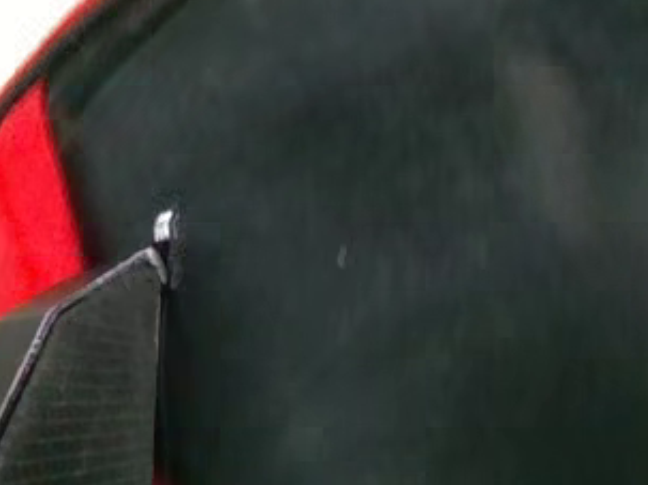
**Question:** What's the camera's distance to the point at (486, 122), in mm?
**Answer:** 110

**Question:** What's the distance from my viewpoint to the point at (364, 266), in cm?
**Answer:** 10.8

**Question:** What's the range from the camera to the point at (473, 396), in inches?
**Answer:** 4.0

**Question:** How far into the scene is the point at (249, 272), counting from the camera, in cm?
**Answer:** 10.9

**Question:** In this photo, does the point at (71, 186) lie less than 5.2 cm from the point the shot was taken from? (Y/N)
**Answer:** N

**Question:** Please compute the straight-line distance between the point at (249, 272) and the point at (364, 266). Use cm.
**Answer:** 1.5

